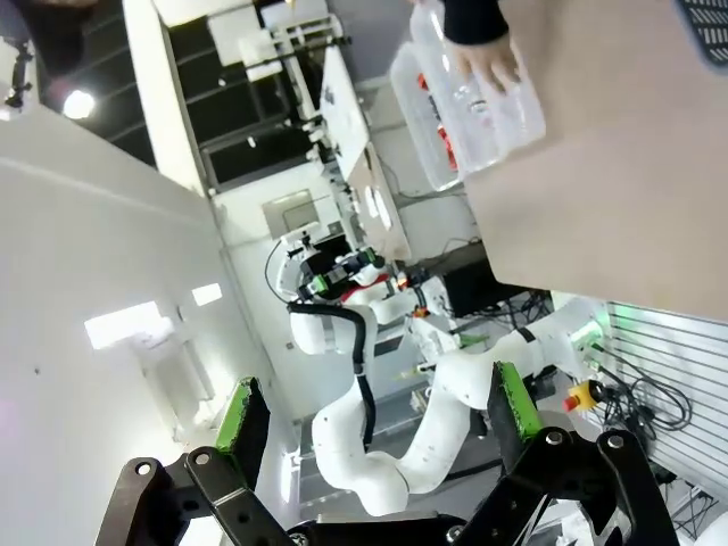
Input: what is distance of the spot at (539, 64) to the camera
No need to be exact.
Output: 569mm
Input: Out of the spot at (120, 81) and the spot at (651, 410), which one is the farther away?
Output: The spot at (120, 81)
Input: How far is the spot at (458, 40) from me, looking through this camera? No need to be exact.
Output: 520mm
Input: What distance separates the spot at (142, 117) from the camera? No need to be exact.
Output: 4335mm
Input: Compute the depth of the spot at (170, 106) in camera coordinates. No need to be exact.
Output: 4447mm
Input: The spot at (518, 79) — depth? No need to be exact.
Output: 558mm
